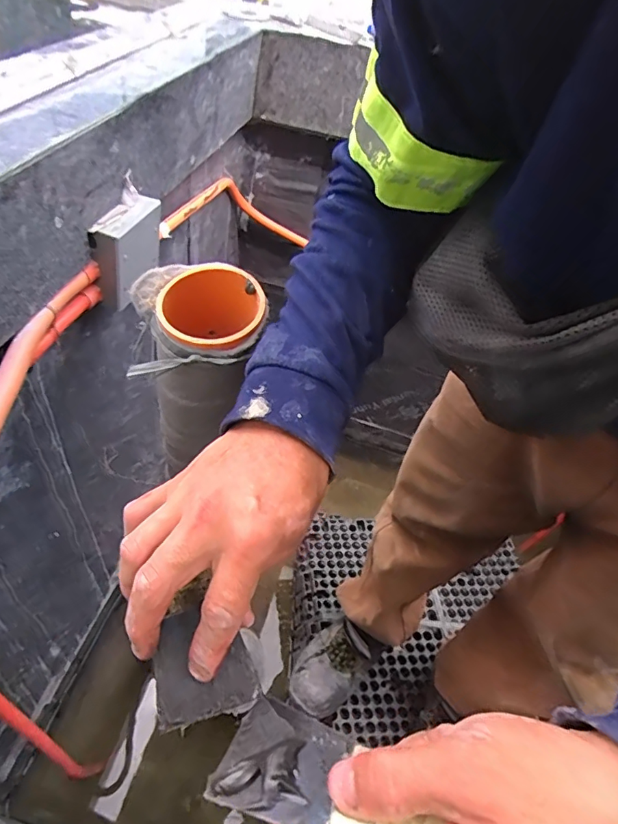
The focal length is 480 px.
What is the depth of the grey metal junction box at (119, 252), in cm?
66.5
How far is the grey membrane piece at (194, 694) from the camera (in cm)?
26.0
